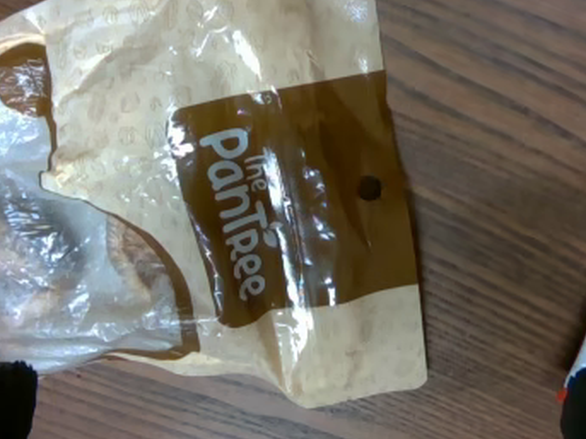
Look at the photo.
depth at the spot at 113,361 = 23cm
the spot at 583,210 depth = 16cm
the spot at 349,362 depth value = 19cm
sensor-to-spot at 69,122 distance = 17cm
deeper object, the spot at 521,38 vs the spot at 113,316 = the spot at 113,316
